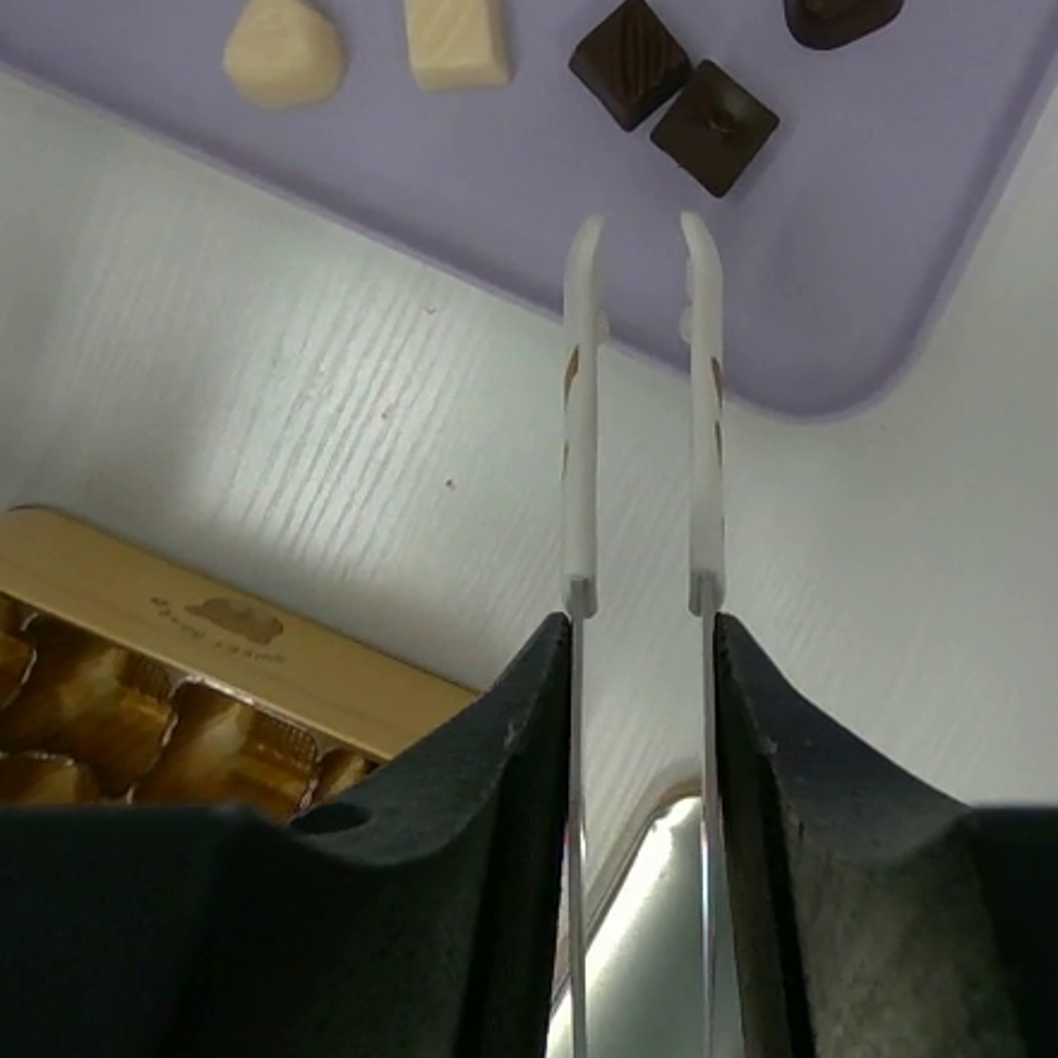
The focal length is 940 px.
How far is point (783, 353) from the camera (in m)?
0.285
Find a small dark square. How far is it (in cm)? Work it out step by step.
Position in the image: (718, 125)
Endpoints: (682, 165), (745, 90)
Span in the image = sqrt((745 - 682)^2 + (165 - 90)^2) = 98 px
Real span: about 2.7 cm
Distance = focal length * real span / span in the image = 940 * 2.7 / 98 = 25.9 cm
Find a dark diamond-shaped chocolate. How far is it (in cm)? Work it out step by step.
Position in the image: (634, 65)
Endpoints: (598, 24), (666, 102)
Span in the image = sqrt((666 - 598)^2 + (102 - 24)^2) = 103 px
Real span: about 2.8 cm
Distance = focal length * real span / span in the image = 940 * 2.8 / 103 = 25.6 cm
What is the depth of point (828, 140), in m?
0.275
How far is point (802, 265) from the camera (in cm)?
28.1
